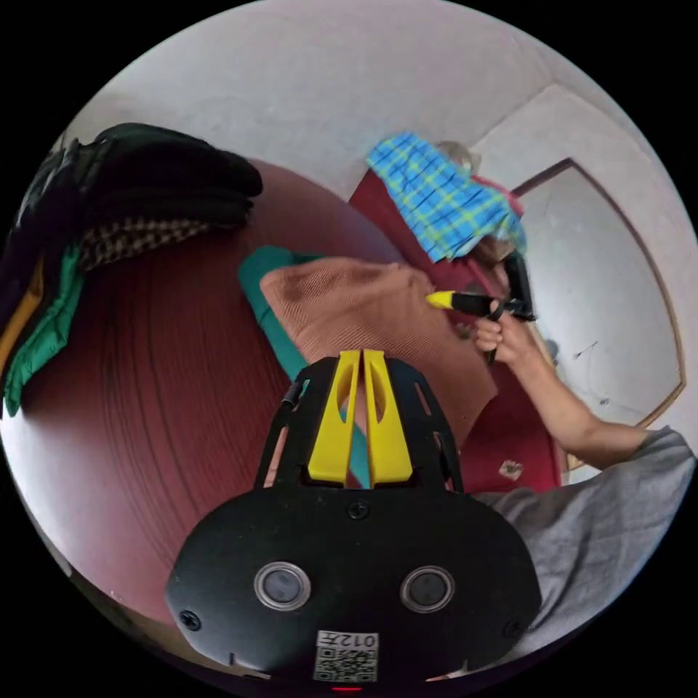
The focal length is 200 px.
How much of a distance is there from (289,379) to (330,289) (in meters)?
0.131

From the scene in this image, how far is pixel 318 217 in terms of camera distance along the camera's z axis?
0.499 m

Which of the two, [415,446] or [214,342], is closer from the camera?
[415,446]

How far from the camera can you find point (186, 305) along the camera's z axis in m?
0.226

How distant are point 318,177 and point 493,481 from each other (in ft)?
6.502

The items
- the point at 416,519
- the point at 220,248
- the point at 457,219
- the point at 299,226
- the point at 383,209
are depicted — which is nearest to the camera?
the point at 416,519

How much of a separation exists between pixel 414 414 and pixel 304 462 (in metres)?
0.049

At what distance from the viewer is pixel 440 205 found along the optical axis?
0.764 meters

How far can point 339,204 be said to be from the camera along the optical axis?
61.0cm

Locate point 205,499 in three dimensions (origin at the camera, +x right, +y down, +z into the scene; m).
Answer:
(-0.159, 0.158, 0.156)

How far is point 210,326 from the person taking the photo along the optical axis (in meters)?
0.237

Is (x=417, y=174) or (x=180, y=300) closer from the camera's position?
(x=180, y=300)

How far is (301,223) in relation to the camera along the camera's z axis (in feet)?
1.449

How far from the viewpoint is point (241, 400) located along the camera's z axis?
0.226 metres

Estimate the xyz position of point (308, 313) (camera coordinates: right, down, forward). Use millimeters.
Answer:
(-41, -41, 196)

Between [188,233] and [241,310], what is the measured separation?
0.602 feet

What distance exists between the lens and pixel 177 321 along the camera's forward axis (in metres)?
0.212

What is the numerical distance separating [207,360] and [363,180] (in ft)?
4.914

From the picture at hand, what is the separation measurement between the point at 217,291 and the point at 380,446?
0.309m

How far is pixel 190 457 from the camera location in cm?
16.7

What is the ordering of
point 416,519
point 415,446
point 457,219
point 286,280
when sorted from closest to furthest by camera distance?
point 416,519 < point 415,446 < point 286,280 < point 457,219

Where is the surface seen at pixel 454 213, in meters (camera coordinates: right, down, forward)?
(0.470, -0.637, 0.724)

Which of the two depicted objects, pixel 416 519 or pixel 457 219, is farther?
pixel 457 219
